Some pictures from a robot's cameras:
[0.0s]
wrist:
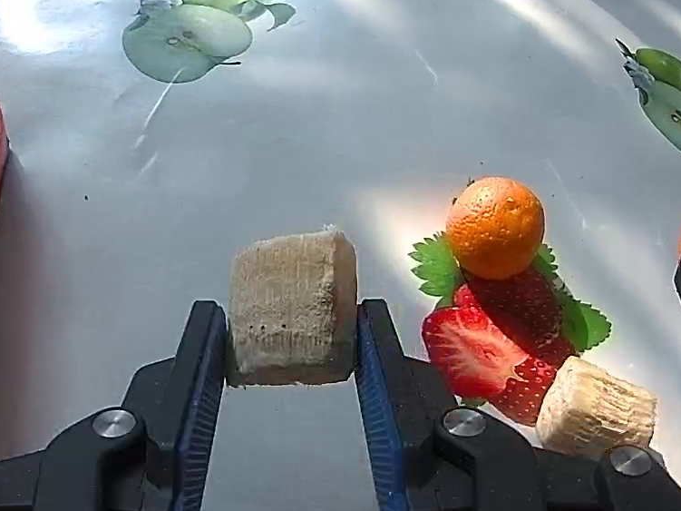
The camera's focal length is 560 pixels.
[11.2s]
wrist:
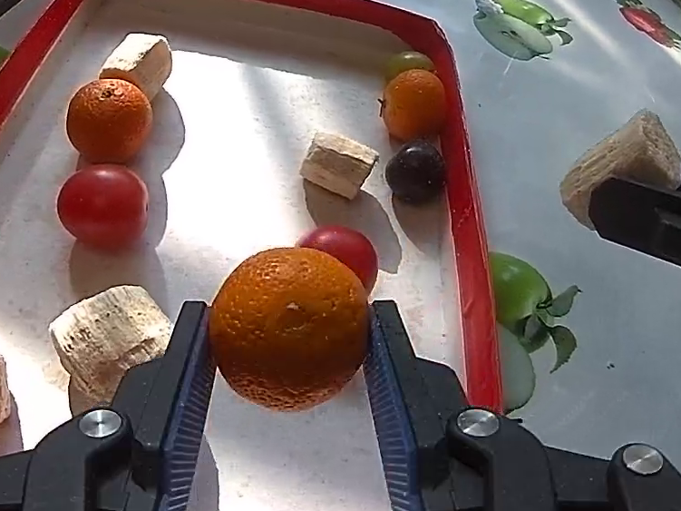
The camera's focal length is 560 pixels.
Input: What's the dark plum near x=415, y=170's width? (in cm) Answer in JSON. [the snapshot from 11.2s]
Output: {"estimate_cm": 2.7}
